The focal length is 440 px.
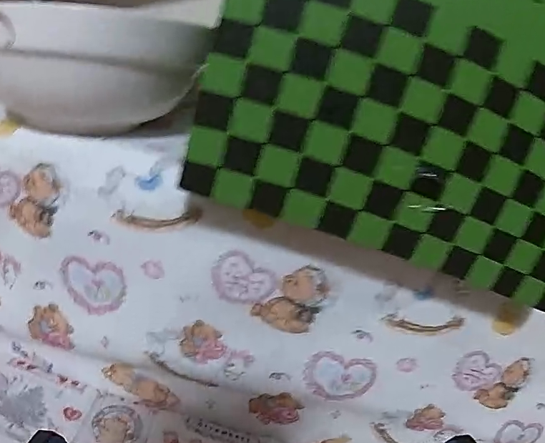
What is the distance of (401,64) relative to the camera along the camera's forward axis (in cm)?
13.6

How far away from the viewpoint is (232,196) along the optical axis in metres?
0.160

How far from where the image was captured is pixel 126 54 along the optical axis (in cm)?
16.2

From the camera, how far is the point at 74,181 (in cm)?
18.5

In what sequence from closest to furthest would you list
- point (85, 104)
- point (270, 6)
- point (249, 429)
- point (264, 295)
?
point (270, 6) < point (85, 104) < point (264, 295) < point (249, 429)

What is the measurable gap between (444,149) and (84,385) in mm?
223

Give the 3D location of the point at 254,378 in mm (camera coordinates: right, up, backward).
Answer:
(-9, -80, -214)

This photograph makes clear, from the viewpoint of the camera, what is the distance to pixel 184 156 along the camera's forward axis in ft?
0.508

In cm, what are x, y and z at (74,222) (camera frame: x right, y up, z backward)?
(-9.1, 0.2, -18.9)

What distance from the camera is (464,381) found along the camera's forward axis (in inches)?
8.17

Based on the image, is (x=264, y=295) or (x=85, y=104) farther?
(x=264, y=295)

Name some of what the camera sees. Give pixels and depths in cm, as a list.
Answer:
- white bowl (89, 67): 16.0 cm

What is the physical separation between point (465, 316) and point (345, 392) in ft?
0.242

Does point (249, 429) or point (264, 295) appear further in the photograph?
point (249, 429)

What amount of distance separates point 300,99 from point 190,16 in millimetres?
190

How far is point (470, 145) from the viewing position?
0.145 meters

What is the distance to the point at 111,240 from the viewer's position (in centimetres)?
19.1

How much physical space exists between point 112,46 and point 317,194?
0.324 feet
